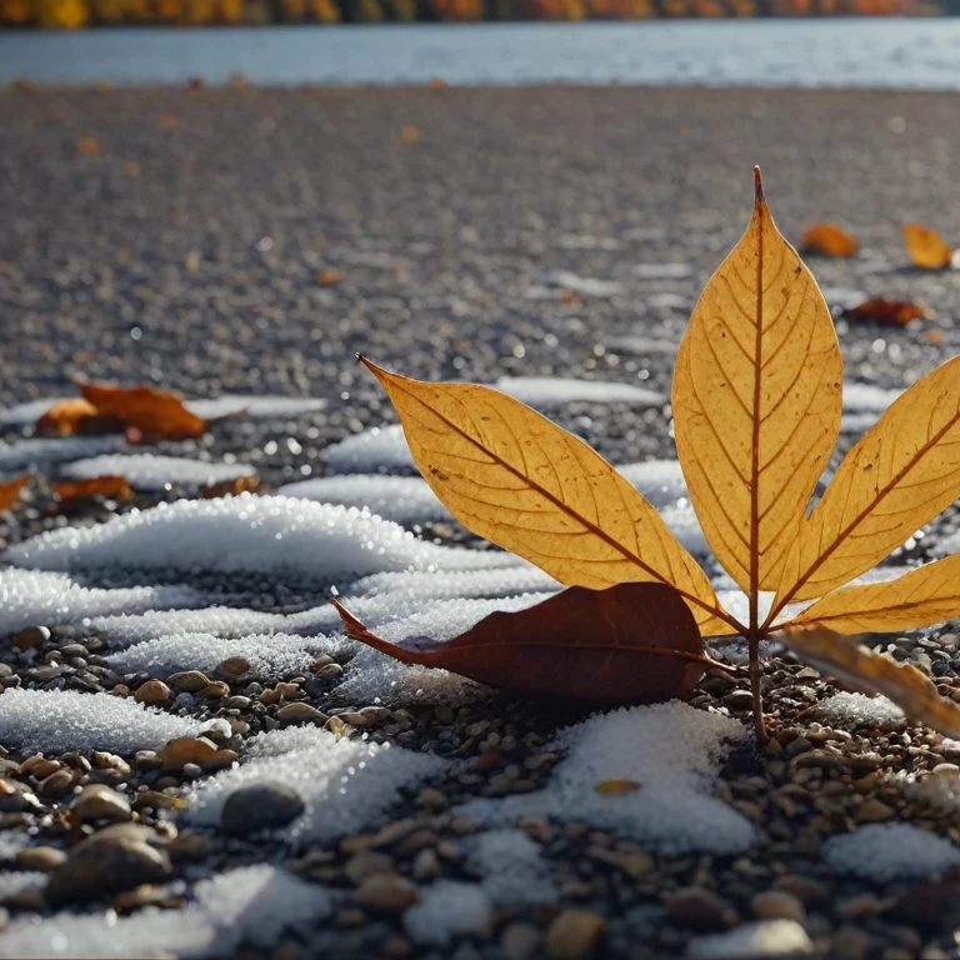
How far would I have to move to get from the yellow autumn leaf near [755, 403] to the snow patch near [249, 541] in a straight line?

24.6 cm

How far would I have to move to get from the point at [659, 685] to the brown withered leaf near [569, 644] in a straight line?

2.1 cm

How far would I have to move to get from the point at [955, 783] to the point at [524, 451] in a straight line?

10.8 cm

